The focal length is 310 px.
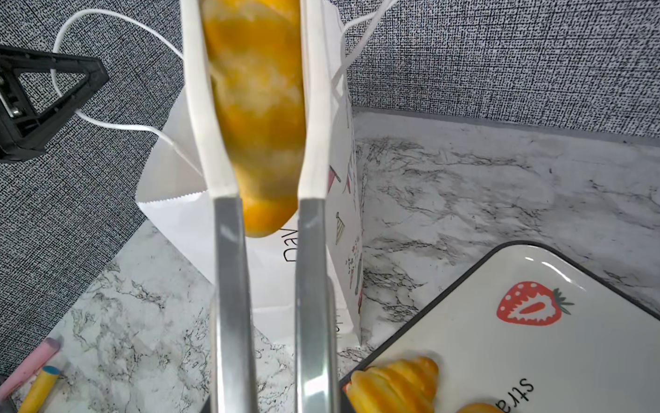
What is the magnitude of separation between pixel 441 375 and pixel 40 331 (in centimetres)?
68.3

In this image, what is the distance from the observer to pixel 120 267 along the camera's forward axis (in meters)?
0.52

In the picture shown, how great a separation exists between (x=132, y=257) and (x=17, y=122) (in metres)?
0.41

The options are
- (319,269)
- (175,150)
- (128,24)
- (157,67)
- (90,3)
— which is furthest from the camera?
(157,67)

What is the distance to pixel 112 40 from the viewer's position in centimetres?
53.0

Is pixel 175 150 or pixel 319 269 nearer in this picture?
pixel 319 269

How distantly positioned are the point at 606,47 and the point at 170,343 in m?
0.68

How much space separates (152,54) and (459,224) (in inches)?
24.90

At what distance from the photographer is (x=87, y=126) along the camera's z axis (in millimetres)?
519

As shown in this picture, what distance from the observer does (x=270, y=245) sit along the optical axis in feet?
0.71

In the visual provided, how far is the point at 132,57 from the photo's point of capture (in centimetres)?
56.7

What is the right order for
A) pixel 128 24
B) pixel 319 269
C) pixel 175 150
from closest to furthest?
pixel 319 269 < pixel 175 150 < pixel 128 24

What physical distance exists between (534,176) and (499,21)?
204 mm

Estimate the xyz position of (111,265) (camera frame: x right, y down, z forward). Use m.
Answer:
(-0.412, 0.103, 0.528)

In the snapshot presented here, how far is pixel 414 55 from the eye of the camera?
562mm

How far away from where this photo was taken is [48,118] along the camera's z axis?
0.662ft

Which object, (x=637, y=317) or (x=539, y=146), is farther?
(x=539, y=146)

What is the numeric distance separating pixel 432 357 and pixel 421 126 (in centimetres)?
35.7

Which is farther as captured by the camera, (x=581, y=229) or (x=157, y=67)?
(x=157, y=67)

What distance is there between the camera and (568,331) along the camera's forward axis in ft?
1.14

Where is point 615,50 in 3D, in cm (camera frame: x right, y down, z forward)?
(34.1, -17.6, 45.4)

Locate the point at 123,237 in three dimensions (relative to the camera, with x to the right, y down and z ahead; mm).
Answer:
(-449, 63, 615)

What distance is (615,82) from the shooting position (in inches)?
18.73
